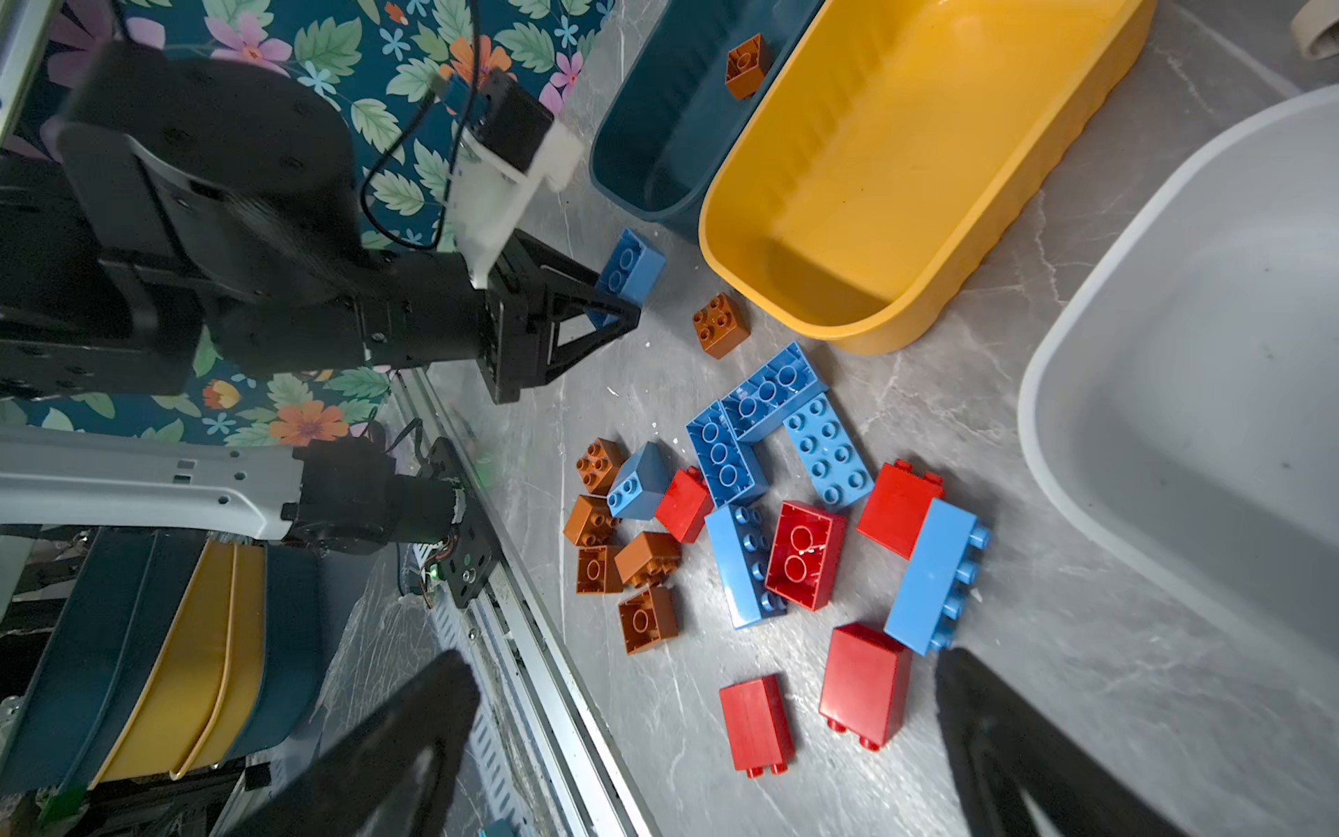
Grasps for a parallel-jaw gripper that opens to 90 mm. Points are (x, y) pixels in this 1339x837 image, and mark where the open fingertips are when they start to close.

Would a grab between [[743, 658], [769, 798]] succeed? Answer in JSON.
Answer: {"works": true}

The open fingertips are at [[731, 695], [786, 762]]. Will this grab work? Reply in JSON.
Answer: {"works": false, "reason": "too_narrow"}

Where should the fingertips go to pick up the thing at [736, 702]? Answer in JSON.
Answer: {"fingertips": [[723, 731], [802, 716]]}

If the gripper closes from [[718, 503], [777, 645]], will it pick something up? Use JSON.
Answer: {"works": true}

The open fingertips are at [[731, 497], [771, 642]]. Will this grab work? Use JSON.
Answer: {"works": true}

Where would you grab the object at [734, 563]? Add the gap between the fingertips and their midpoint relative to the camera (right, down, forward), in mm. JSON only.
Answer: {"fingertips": [[796, 493], [805, 624]], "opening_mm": 68, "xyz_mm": [65, 81, 275]}

